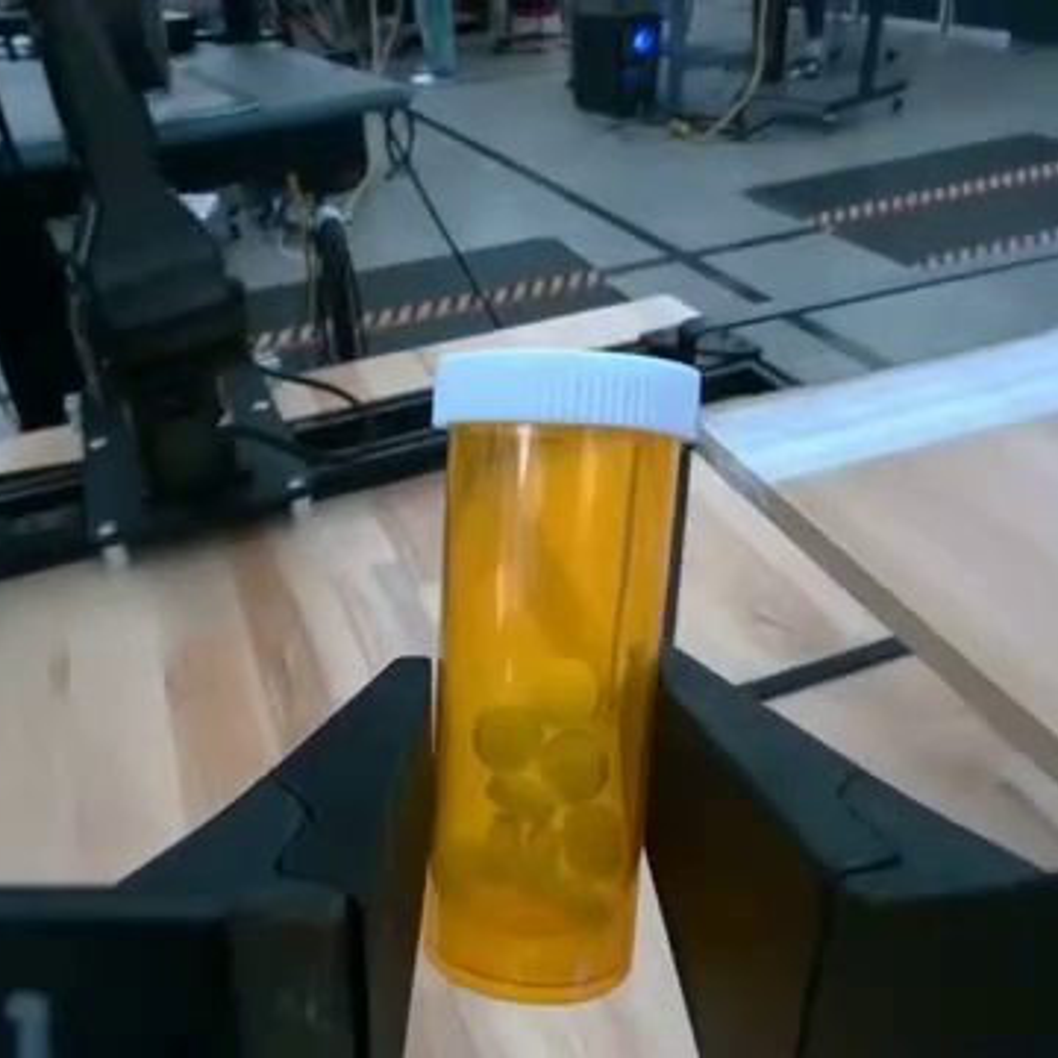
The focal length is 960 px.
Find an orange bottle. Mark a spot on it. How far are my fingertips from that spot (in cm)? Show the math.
Where the fingertips would meet: pixel (530, 696), depth: about 10.9 cm
Orange bottle: pixel (559, 709), depth: about 9.1 cm
Ahead = object depth - fingertip depth = 9.1 - 10.9 = -1.8 cm
Right of the fingertips: about 0.1 cm
Down from the fingertips: about -0.2 cm
Total distance = sqrt(ahead^2 + right^2 + down^2) = sqrt((-1.8)^2 + 0.1^2 + (-0.2)^2) = 1.8 cm
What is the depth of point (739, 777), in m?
0.077
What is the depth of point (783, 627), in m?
0.450
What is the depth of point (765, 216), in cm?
328.8
